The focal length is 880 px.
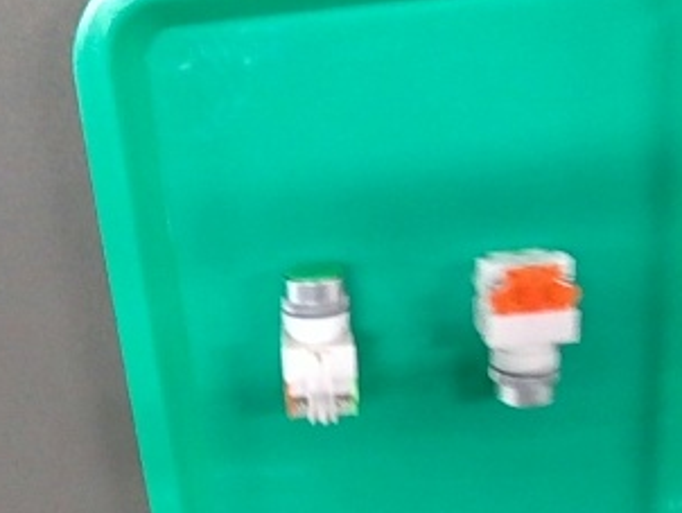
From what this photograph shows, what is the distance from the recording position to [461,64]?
14.67 inches

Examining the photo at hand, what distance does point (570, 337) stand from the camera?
1.222ft

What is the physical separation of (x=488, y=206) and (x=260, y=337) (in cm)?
11.5

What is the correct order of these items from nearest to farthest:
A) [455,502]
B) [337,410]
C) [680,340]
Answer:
[337,410]
[680,340]
[455,502]

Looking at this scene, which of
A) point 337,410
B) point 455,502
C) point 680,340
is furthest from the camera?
point 455,502

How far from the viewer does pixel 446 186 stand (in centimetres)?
38.4

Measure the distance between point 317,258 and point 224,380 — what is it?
71mm

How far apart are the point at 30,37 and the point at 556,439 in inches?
11.57

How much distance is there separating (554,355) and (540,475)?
0.076 metres

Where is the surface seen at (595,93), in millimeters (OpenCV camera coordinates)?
(103, -66, 379)

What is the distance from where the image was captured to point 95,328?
389 mm

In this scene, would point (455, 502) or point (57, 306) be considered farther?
point (455, 502)

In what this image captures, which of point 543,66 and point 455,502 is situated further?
point 455,502

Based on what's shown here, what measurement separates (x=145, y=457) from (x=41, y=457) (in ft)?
0.211

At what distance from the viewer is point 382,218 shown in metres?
0.386

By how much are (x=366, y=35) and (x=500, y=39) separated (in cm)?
5.4

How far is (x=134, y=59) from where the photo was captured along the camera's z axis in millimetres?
352

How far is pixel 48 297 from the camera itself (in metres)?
0.384

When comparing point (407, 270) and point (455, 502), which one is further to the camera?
point (455, 502)

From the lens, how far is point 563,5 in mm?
370

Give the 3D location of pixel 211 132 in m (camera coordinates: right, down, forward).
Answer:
(-0.055, -0.051, 0.372)

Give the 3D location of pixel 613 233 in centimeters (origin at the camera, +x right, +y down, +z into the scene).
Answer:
(11.7, -0.9, 39.4)

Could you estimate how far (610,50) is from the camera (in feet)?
1.230
